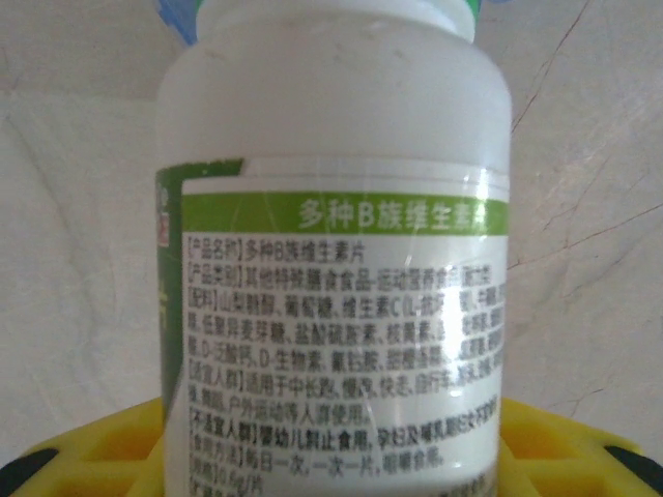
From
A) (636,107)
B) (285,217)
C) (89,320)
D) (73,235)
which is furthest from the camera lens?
(89,320)

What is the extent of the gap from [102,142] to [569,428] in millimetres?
146

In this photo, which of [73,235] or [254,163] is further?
[73,235]

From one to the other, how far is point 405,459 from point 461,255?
0.083 ft

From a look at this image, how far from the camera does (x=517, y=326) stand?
15.0cm

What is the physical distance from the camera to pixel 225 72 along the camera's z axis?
4.8 centimetres

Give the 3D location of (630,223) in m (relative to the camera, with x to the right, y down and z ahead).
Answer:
(0.089, -0.008, 0.118)

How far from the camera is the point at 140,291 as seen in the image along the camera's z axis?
0.173m

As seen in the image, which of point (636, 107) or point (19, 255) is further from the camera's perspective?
point (19, 255)

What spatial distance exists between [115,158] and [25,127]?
0.031 metres

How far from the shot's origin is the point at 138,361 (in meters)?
0.207

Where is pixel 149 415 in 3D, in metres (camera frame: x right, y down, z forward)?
(-0.031, 0.030, 0.072)

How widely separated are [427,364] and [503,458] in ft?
0.084

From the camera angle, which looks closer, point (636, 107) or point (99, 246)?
point (636, 107)

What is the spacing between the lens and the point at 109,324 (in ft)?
0.628

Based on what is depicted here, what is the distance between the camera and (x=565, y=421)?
0.068 m

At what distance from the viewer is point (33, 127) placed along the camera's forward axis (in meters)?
0.133

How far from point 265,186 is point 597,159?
0.103 m

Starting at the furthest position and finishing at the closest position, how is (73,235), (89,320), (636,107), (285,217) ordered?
(89,320), (73,235), (636,107), (285,217)

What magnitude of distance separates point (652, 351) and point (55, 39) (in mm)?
220

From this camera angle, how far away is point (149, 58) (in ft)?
0.370

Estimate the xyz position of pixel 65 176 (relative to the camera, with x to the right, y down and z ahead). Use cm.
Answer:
(-9.2, -2.6, 14.3)

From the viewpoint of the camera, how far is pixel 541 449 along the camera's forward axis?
0.066m
